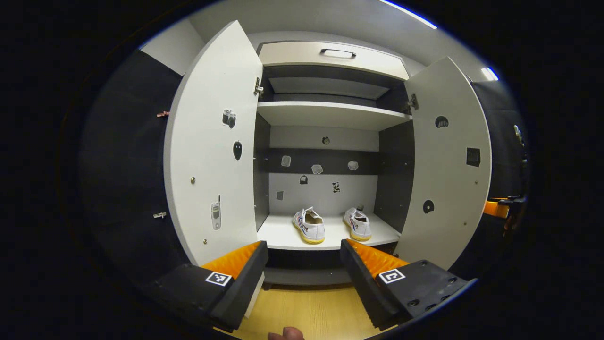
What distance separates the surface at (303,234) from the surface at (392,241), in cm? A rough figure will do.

Roughly 29 centimeters.

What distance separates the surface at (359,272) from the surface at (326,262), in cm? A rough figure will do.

Roughly 53 centimeters.

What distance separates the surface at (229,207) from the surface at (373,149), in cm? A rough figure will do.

Roughly 63 centimeters.

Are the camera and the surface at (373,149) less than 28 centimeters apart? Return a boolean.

False

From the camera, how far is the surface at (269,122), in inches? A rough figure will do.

22 inches.

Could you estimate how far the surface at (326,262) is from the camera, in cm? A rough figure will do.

It's roughly 49 centimeters from the lens.

